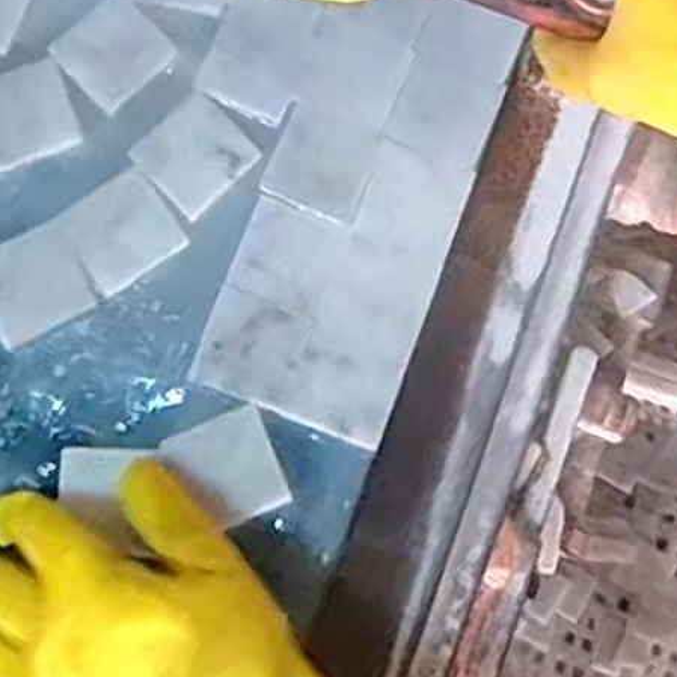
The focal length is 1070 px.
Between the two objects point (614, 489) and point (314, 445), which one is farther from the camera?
point (614, 489)

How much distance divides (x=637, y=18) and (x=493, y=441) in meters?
0.223

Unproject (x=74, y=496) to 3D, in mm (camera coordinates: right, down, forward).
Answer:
(-124, 74, 517)

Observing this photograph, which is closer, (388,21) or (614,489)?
(388,21)

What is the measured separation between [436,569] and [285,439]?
0.310 ft

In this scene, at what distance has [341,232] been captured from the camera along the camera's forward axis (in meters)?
0.529

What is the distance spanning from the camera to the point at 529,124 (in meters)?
0.537

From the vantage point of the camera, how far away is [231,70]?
1.742 ft

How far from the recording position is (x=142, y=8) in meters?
0.533

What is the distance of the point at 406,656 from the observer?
0.520 m

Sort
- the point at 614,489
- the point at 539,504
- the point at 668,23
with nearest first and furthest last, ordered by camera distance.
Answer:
1. the point at 668,23
2. the point at 539,504
3. the point at 614,489

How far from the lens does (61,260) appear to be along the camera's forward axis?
0.531 metres

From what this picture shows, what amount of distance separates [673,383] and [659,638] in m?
0.265

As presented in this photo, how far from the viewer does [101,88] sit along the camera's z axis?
53.2 cm

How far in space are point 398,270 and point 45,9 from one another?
225 mm

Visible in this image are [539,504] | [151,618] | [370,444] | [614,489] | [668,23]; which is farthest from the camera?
[614,489]

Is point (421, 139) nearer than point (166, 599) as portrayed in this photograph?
No

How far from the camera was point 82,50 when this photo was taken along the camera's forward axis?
533mm

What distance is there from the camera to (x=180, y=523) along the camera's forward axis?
49.2 centimetres

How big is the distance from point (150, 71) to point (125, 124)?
3.0 cm

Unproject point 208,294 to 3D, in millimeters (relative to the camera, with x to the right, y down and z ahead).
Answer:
(-64, -22, 530)

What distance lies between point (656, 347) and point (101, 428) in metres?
0.765

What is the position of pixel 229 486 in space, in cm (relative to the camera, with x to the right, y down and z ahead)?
(-5.2, 7.0, 52.4)
